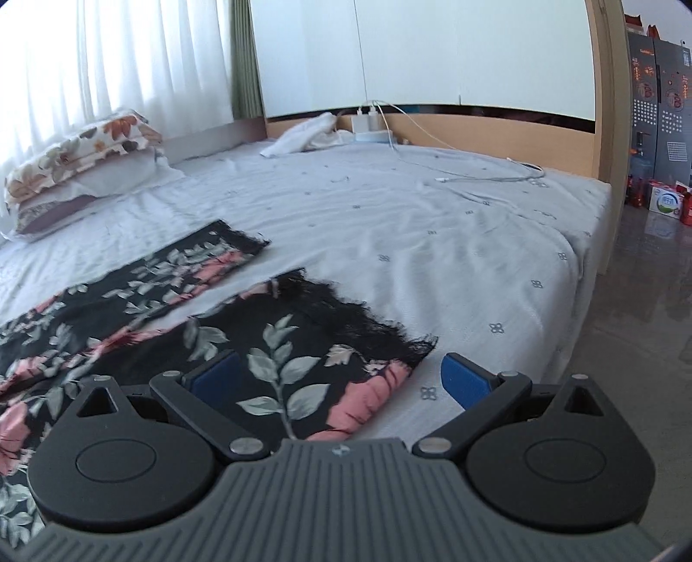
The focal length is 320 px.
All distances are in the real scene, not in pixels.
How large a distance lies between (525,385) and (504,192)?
49.4cm

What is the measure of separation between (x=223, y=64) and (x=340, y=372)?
1846mm

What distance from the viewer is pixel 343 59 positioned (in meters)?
0.984

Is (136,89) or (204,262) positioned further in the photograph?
(136,89)

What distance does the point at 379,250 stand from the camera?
355mm

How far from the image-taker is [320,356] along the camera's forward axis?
0.230 m

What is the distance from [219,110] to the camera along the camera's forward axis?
151.4 cm

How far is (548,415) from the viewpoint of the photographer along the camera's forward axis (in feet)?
0.193

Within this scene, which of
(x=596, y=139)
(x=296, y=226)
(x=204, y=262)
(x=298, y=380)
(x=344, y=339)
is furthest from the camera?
(x=596, y=139)

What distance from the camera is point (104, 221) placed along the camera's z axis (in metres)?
0.738

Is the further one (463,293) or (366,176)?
(366,176)

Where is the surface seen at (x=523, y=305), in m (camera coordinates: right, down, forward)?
(0.151, 0.025, 0.238)

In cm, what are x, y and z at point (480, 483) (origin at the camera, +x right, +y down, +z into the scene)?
(2.4, 3.6, 4.4)

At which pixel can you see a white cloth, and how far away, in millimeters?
(302,134), 1044 millimeters

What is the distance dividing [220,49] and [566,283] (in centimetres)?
189.6

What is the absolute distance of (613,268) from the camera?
1.114 metres

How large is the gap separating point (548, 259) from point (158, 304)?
0.432 metres

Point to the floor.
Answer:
(648, 324)

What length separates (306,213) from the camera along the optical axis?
19.40 inches
